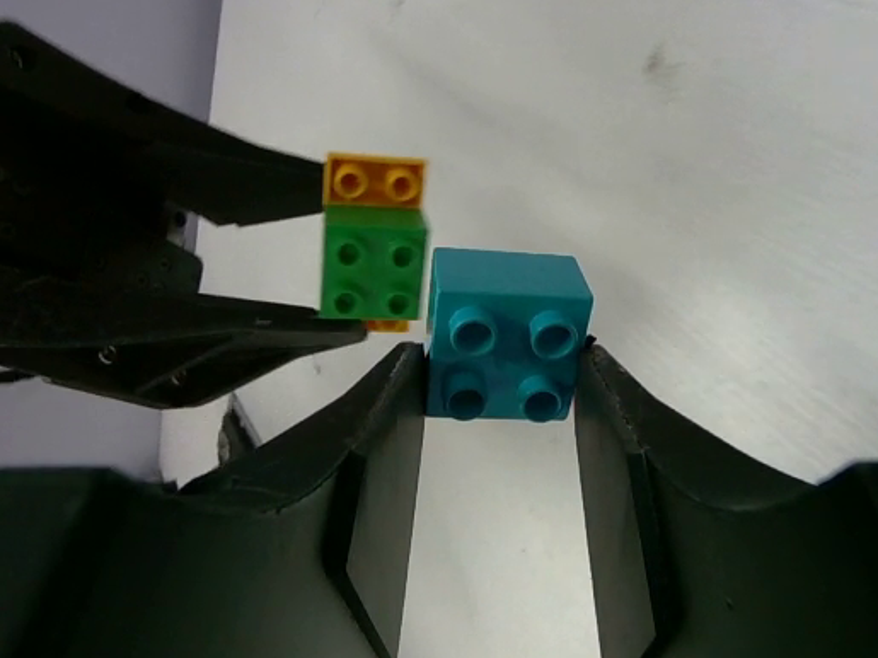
the teal lego located at column 510, row 312 measured width (inches) = 1.2
the teal lego located at column 510, row 312 camera depth (inches) = 5.1
camera depth of the green brick (inches) = 7.8
the teal lego located at column 510, row 312–the green brick located at column 374, row 248 distance (inches) = 3.1
